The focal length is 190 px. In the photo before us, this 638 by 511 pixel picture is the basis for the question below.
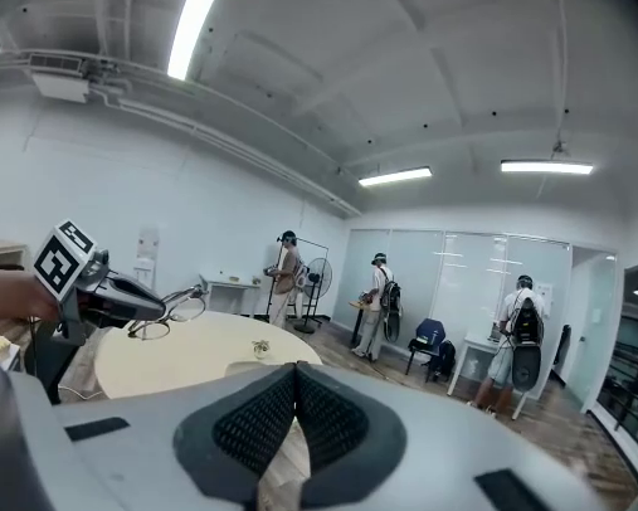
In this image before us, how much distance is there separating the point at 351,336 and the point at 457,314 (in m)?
1.983

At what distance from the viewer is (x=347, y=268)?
14.666ft

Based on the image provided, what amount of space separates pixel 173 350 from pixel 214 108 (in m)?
3.301

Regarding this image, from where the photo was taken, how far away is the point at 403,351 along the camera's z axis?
3165 millimetres

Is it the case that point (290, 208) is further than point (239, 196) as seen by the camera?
Yes

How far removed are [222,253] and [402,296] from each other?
331.2cm

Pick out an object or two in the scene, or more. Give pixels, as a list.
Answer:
- glasses (167, 314)

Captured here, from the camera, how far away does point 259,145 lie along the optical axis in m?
2.910

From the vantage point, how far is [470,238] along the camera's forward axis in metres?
2.851

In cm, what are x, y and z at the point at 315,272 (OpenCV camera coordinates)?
(-6.8, 31.7, 353.0)

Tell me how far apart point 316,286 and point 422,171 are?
2.636 metres

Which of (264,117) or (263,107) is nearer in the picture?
(264,117)

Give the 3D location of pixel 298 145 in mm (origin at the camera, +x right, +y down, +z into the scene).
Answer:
(-340, -2050, 3281)

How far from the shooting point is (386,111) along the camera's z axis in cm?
245.8

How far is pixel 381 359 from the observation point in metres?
2.752

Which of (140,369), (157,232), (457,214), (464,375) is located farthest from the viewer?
(457,214)

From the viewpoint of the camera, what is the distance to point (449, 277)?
2976 millimetres

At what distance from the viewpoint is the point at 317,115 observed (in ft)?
9.152
